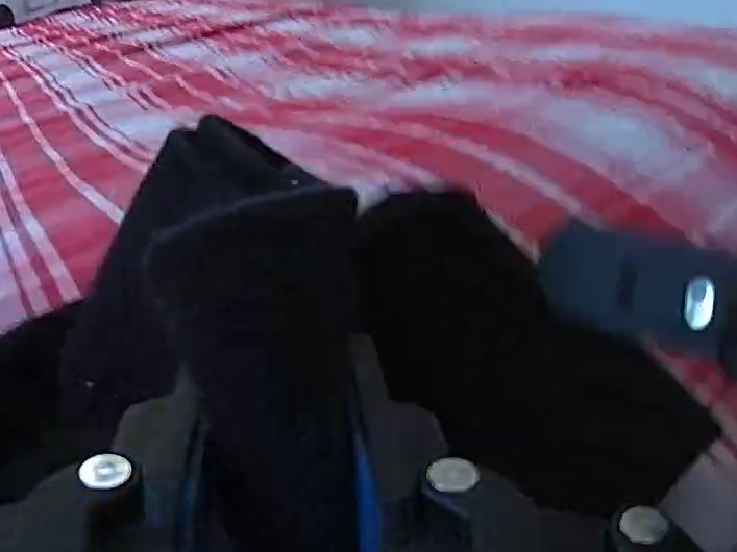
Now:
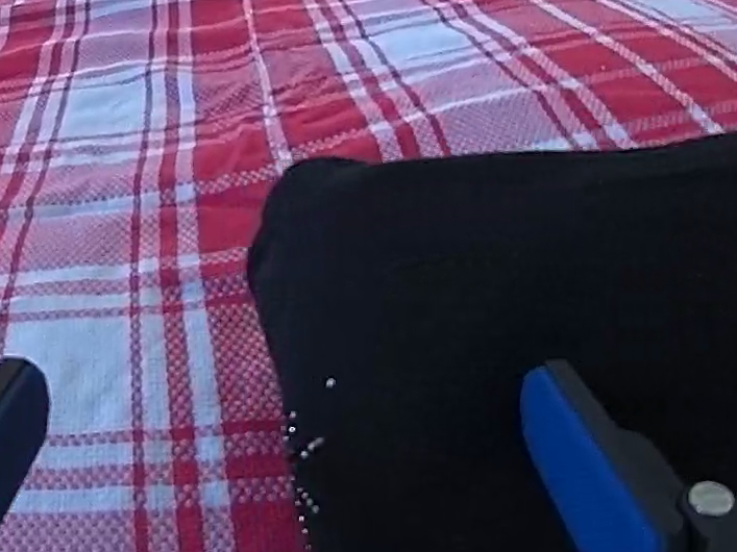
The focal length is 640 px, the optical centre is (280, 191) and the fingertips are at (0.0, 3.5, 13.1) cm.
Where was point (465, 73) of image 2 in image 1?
out of view
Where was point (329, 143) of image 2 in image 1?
out of view
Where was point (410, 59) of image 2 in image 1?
out of view
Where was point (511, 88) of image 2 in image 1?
[7, 288]
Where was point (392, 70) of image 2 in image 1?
out of view
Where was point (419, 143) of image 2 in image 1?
out of view
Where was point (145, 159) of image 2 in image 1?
out of view
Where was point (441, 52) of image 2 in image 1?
out of view
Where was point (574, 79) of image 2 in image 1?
[65, 265]
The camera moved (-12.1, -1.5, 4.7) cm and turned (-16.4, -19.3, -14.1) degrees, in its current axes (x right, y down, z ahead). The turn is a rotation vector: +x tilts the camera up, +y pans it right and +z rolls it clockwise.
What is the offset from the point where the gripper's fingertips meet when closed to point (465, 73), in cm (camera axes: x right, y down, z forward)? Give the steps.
Match in image 1: out of view, so can't triangulate
Depth by eye ≈ 27.2 cm
Right of the camera ≈ 8.2 cm
Down from the camera ≈ -5.2 cm
From the fingertips = (right, down, depth) - fingertips = (8.2, -5.2, 27.2) - (0.0, 3.5, 13.1) = (8.2, -8.7, 14.1) cm
Is that point where the fingertips would close? no
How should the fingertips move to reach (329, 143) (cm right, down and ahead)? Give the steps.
Match in image 1: out of view, so can't triangulate
Depth by eye ≈ 25.0 cm
Right of the camera = (x - centre x) * depth / focal length = (329 - 280) * 25.0 / 640 = 1.9 cm
Down from the camera = (y - centre y) * depth / focal length = (143 - 191) * 25.0 / 640 = -1.9 cm
From the fingertips = (right, down, depth) - fingertips = (1.9, -1.9, 25.0) - (0.0, 3.5, 13.1) = (1.9, -5.4, 11.9) cm
Is that point where the fingertips would close? no
